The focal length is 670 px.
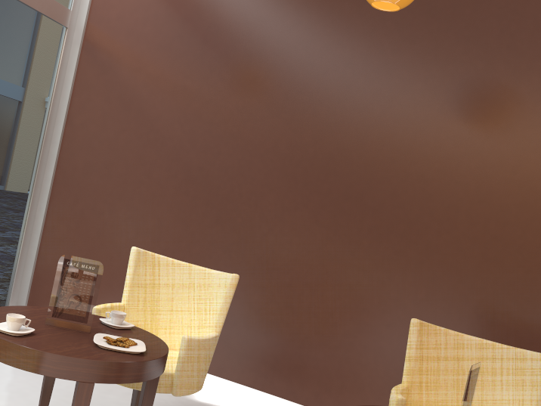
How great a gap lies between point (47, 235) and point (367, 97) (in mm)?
2821

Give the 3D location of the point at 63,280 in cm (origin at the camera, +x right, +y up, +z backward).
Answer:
(-95, -36, -303)

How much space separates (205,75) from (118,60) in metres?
0.78

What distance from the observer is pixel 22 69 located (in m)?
4.97

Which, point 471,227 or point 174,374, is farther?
point 471,227

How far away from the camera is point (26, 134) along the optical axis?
5164mm

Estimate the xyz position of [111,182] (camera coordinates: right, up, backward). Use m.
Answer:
(-1.28, 0.17, -5.35)

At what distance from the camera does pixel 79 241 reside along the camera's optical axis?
5391mm

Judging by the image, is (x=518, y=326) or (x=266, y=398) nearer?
(x=518, y=326)

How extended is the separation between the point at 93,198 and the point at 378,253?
91.8 inches

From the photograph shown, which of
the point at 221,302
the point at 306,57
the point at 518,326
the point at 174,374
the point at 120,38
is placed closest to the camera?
the point at 174,374

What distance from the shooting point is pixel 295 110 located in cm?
495

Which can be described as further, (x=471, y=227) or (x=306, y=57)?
(x=306, y=57)

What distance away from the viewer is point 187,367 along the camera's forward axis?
3483 millimetres

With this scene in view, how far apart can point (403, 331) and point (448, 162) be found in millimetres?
1168

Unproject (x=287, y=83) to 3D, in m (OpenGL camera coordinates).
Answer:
(0.12, 0.88, -4.98)

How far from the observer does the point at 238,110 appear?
5087mm

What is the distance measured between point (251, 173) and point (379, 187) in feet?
3.14

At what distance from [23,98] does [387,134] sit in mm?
2747

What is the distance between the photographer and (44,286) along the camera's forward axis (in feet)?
17.9

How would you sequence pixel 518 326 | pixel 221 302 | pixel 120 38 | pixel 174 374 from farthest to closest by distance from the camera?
pixel 120 38, pixel 518 326, pixel 221 302, pixel 174 374

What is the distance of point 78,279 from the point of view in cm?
304

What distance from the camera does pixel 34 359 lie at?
8.51 feet
